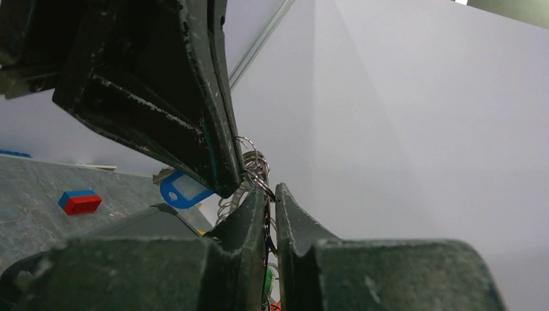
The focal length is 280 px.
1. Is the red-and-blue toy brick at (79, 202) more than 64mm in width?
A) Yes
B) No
B
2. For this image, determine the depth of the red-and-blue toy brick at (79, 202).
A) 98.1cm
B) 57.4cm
B
